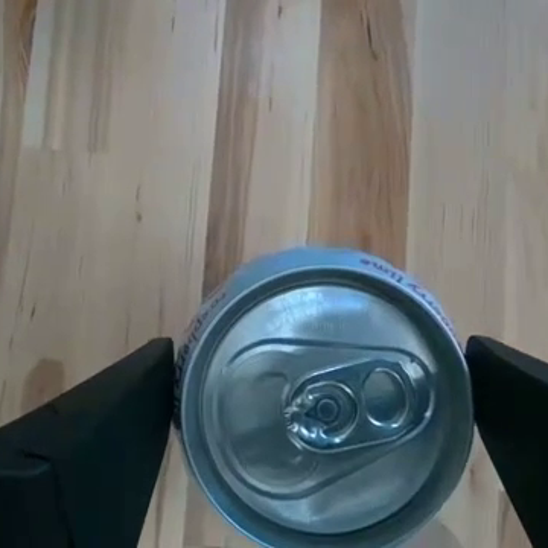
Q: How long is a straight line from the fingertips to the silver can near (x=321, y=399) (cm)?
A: approx. 1.7 centimeters
